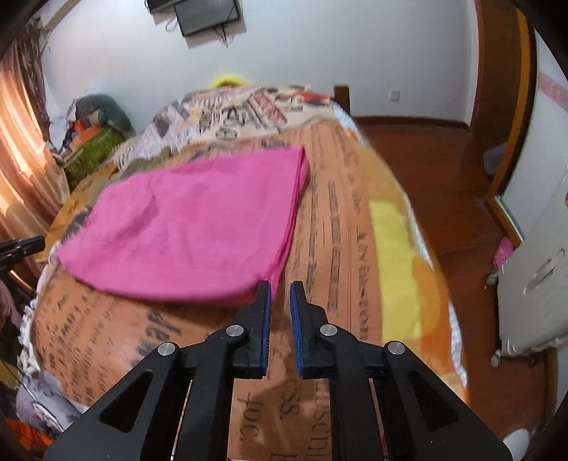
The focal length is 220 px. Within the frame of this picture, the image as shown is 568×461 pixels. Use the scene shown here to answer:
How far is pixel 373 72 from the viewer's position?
1.135 m

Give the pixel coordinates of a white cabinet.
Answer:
(533, 283)

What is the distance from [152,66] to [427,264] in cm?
184.9

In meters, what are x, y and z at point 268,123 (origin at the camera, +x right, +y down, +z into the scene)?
(-0.019, -0.253, 0.453)

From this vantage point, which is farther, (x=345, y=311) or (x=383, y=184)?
(x=383, y=184)

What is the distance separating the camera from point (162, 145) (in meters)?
0.626

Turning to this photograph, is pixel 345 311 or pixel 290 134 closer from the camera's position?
pixel 345 311

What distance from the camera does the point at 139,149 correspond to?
625 mm

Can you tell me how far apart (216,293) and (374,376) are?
0.123 meters

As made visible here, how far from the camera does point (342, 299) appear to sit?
175mm

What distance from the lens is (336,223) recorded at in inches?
8.86

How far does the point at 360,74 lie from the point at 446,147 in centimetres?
82.6

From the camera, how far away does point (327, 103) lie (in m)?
0.494

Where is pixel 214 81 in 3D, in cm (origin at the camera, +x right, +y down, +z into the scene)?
(-43.4, -107.2, 121.0)

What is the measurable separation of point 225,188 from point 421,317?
264 millimetres

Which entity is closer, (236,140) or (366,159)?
(366,159)

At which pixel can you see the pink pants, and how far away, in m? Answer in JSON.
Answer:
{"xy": [199, 220], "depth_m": 0.233}

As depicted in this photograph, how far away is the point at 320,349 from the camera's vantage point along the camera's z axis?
0.072 m

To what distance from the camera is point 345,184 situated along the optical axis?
0.271 metres
